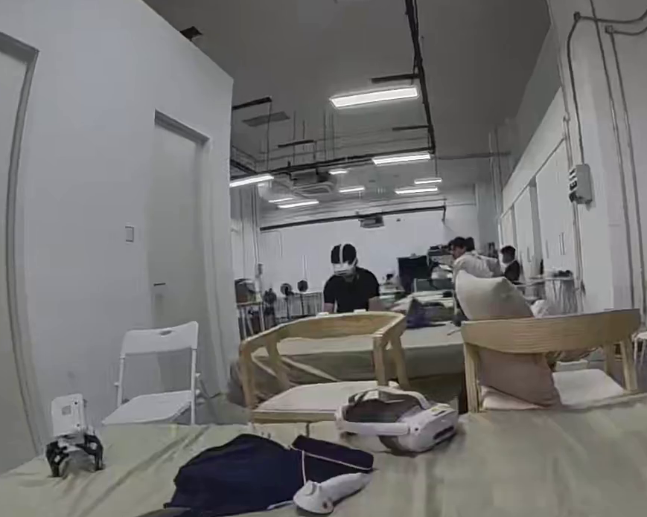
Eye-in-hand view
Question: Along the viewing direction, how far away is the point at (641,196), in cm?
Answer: 296.2 cm.

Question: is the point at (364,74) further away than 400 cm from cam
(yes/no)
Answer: Yes.

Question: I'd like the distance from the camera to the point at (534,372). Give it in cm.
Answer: 98.1 cm.

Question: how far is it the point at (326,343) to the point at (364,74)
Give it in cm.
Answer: 631.7 cm.

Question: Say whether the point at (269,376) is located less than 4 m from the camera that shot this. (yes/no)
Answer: Yes.

